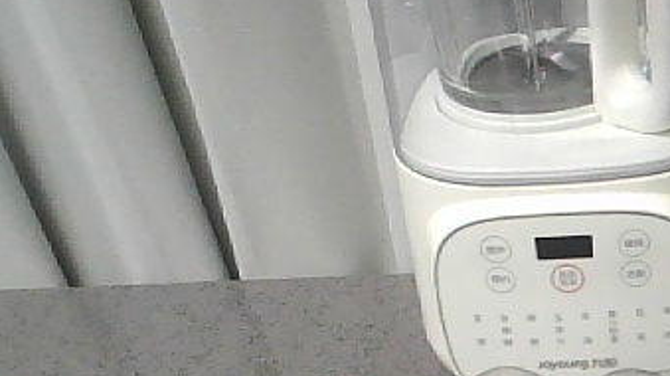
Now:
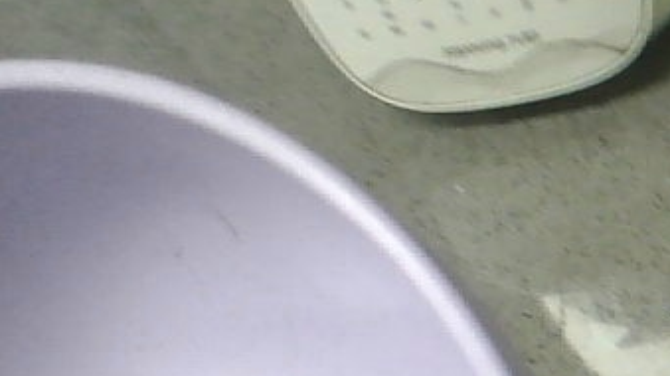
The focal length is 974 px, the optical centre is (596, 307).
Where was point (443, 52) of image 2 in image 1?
[538, 364]
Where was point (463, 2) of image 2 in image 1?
[565, 326]
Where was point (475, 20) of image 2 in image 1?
[570, 344]
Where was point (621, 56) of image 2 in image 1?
out of view
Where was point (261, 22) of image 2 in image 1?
[367, 333]
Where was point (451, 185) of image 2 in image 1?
out of view
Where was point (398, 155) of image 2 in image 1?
out of view
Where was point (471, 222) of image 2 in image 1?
out of view
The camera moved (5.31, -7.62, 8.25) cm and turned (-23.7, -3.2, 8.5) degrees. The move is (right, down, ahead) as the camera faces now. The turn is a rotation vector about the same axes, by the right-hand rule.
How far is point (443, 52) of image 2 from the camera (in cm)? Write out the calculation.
In image 1: (538, 364)
Lens distortion: small
With the camera's turn undone = (538, 364) rotated by (23.7, 3.2, -8.5) degrees = (569, -48)
Disparity in x = 569 - 443 = 126 px
Pixels from centre = 569 - 596 = -27 px
Depth = (focal length * move right - pixels from centre * move ahead) / disparity = (974 * 5.31 - (-27) * 8.25) / 126 = (5171.94 - (-222.75)) / 126 = 5394.69 / 126 = 42.8 cm
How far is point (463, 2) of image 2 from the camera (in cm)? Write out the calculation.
In image 1: (565, 326)
Lens distortion: small
With the camera's turn undone = (565, 326) rotated by (23.7, 3.2, -8.5) degrees = (591, -96)
Disparity in x = 591 - 463 = 128 px
Pixels from centre = 591 - 596 = -5 px
Depth = (focal length * move right - pixels from centre * move ahead) / disparity = (974 * 5.31 - (-5) * 8.25) / 128 = (5171.94 - (-41.25)) / 128 = 5213.19 / 128 = 40.7 cm
